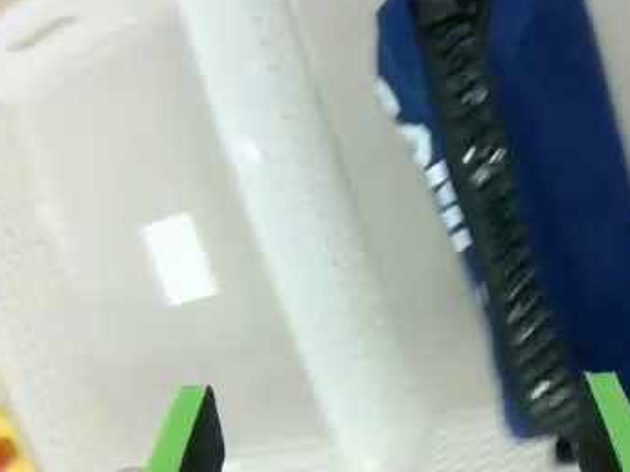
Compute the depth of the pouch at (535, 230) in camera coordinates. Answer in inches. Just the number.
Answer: 9
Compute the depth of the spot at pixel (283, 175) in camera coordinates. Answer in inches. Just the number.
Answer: 11
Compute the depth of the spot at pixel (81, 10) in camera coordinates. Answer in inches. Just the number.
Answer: 12
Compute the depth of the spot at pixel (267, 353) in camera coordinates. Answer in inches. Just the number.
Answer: 15
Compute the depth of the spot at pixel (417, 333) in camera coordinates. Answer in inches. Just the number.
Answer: 13
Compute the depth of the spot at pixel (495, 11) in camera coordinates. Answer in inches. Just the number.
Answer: 8
